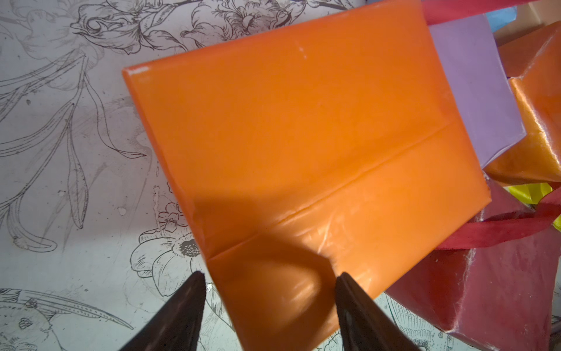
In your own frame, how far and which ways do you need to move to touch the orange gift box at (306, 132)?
The move is 17 millimeters right, 61 millimeters up and 30 millimeters forward.

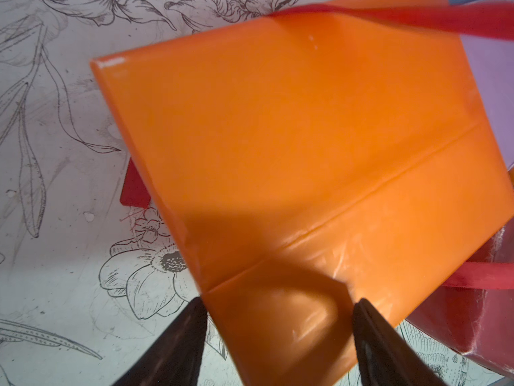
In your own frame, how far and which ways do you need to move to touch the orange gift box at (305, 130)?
The move is 10 millimeters right, 65 millimeters up and 28 millimeters forward.

